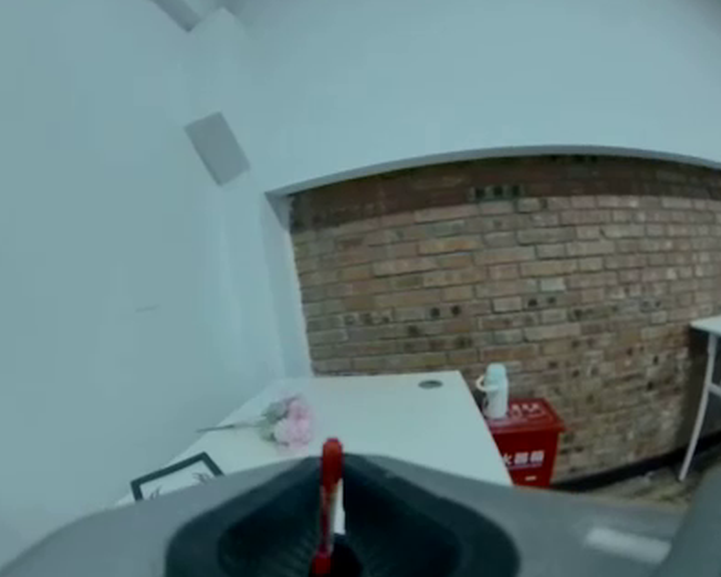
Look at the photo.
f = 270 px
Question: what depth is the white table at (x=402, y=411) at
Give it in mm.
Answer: The white table at (x=402, y=411) sits about 568 mm away.

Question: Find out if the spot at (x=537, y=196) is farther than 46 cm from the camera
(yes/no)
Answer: Yes.

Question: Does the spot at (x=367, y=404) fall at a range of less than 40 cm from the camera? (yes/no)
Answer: No.

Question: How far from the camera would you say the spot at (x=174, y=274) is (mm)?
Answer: Roughly 606 mm from the viewpoint.

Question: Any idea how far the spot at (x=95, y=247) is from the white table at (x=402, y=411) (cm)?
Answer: I'd say 72.9 cm.

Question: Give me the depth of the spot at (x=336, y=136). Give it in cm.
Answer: Close to 83.4 cm.

